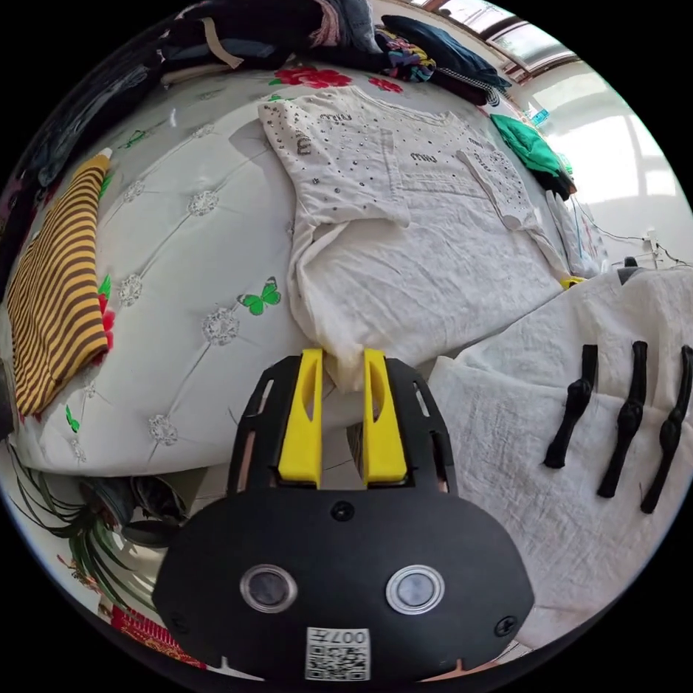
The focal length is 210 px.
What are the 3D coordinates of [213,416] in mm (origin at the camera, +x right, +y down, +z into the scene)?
(-141, 73, 185)

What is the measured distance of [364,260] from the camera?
0.223m

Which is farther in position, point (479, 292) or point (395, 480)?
point (479, 292)

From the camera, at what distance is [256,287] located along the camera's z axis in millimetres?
200

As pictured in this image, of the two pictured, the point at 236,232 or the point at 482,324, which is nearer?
the point at 236,232

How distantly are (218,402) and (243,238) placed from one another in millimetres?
178

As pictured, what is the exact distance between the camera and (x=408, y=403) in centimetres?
8.6

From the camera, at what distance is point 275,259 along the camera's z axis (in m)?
0.205

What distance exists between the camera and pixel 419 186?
24.9cm

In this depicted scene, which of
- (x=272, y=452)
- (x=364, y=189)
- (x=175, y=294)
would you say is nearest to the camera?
(x=272, y=452)

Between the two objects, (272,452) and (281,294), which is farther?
(281,294)

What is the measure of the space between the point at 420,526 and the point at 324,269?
222 millimetres

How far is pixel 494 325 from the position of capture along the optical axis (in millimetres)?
267

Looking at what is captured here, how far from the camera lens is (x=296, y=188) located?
7.61 inches

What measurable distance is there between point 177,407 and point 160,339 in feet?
0.249

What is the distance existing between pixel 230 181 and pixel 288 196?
3.18 inches

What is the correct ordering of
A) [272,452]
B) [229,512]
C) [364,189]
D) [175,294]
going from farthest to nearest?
[364,189]
[175,294]
[272,452]
[229,512]

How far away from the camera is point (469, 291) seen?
0.818 ft

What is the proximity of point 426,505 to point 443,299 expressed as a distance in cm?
23.6

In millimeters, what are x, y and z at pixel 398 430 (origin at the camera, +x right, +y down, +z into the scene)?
(20, 32, 74)

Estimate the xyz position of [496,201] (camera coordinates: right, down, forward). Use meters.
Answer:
(0.313, -0.304, 0.302)

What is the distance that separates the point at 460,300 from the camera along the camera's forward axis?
0.795ft

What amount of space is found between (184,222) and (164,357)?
15.8 centimetres
